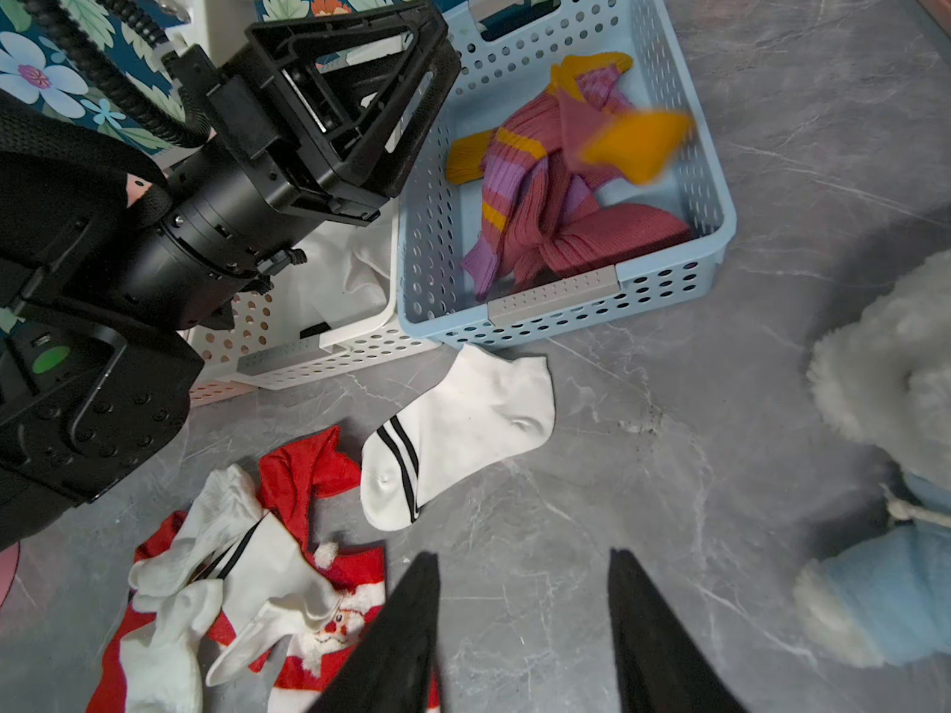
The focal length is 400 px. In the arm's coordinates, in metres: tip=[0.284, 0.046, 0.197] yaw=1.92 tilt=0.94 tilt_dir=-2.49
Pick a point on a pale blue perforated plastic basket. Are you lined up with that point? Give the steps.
Pale blue perforated plastic basket: pixel (660, 288)
Where the gripper would land, going straight down: (624, 549)
Gap right in the image ~ 0.042 m
Gap up in the image ~ 0.145 m
Image right, in the arm's axes = (cos(yaw), sin(yaw)) = (cos(1.92), sin(1.92)) = (-0.342, 0.940)
Image up, in the arm's axes = (-sin(yaw), cos(yaw)) = (-0.940, -0.342)
Move = gap right * image right + gap up * image up = 0.042 * (-0.342, 0.940) + 0.145 * (-0.940, -0.342) = (-0.151, -0.010) m
Goal = tip + move = (0.284, 0.046) + (-0.151, -0.010) = (0.133, 0.036) m
Distance to move = sqrt((-0.151)**2 + (-0.010)**2) = 0.151 m
Lined up (within 0.02 m)? 0.151 >= 0.02, so no
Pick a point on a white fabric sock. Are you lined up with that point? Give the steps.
White fabric sock: pixel (464, 421)
Where the gripper would land, going straight down: (624, 549)
Gap right in the image ~ -0.115 m
Gap up in the image ~ 0.084 m
Image right, in the arm's axes = (cos(yaw), sin(yaw)) = (cos(1.92), sin(1.92)) = (-0.342, 0.940)
Image up, in the arm's axes = (-sin(yaw), cos(yaw)) = (-0.940, -0.342)
Move = gap right * image right + gap up * image up = -0.115 * (-0.342, 0.940) + 0.084 * (-0.940, -0.342) = (-0.040, -0.137) m
Goal = tip + move = (0.284, 0.046) + (-0.040, -0.137) = (0.244, -0.091) m
Distance to move = sqrt((-0.040)**2 + (-0.137)**2) = 0.143 m
Lined up (within 0.02 m)? 0.143 >= 0.02, so no
